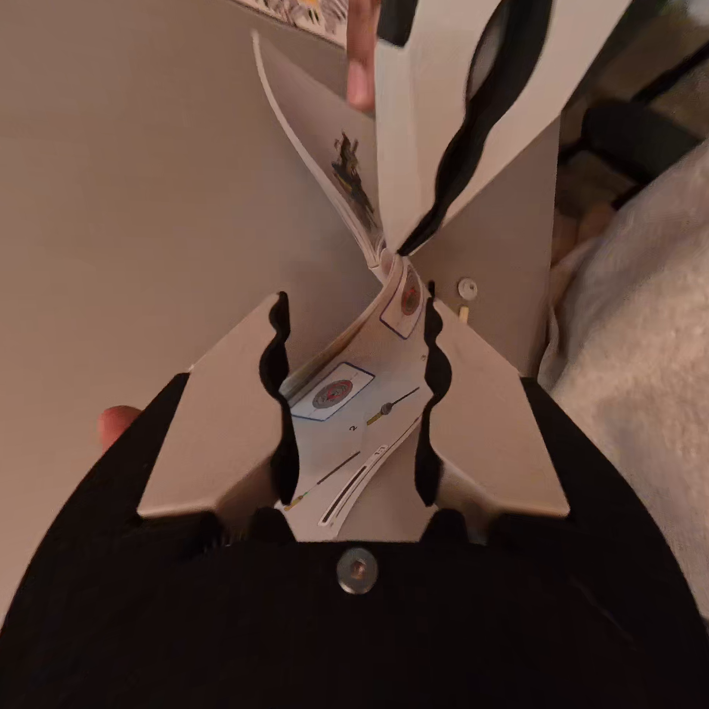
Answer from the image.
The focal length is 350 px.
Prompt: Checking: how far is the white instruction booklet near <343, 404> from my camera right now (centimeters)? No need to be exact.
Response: 18 centimeters

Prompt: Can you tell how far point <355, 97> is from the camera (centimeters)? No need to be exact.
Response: 11 centimeters

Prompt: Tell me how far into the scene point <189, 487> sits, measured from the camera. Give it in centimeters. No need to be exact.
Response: 7 centimeters

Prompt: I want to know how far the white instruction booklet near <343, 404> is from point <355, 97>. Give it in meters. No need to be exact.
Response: 0.13 meters

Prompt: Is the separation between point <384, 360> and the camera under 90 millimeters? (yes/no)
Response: no

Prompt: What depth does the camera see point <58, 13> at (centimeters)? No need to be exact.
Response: 22 centimeters

